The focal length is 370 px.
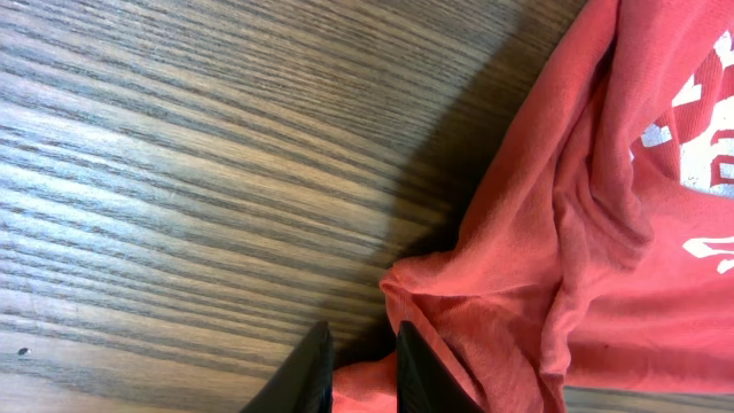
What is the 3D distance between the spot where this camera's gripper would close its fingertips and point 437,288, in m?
0.050

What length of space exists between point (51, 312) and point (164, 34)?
104mm

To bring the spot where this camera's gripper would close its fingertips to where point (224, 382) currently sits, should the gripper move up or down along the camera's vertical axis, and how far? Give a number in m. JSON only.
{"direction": "down", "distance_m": 0.042}

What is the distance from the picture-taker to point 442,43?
0.113 meters

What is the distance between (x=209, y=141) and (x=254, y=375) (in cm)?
10.6

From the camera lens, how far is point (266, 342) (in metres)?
0.154

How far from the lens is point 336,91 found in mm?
113

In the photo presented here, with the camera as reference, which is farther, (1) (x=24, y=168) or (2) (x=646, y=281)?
(2) (x=646, y=281)

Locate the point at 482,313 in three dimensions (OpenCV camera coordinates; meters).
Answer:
(0.047, 0.044, 0.153)

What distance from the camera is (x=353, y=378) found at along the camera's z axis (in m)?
0.155

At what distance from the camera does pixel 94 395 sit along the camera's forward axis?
0.149 meters

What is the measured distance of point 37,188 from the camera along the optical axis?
0.357ft

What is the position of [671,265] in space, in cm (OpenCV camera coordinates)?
(14.0, 2.7, 17.0)

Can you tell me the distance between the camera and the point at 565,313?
0.493 feet

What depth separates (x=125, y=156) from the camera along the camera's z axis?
0.360 feet

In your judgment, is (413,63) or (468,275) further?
(468,275)

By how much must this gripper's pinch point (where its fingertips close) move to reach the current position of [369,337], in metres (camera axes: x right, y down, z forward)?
(0.002, 0.024, 0.069)

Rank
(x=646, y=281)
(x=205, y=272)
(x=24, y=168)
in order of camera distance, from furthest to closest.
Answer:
(x=646, y=281), (x=205, y=272), (x=24, y=168)

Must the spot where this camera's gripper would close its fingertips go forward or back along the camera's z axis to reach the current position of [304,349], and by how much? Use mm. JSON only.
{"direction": "back", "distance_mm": 19}

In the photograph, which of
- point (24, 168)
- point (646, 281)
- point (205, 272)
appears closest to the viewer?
point (24, 168)

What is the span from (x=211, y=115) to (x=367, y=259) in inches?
2.96

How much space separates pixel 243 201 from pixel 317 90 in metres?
0.044

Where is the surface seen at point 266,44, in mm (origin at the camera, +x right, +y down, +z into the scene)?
(-28, -46, 104)

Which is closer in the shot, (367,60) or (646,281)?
(367,60)

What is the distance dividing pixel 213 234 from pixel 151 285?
3.0cm

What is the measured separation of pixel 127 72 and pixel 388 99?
0.242 feet

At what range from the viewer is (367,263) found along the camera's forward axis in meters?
0.146
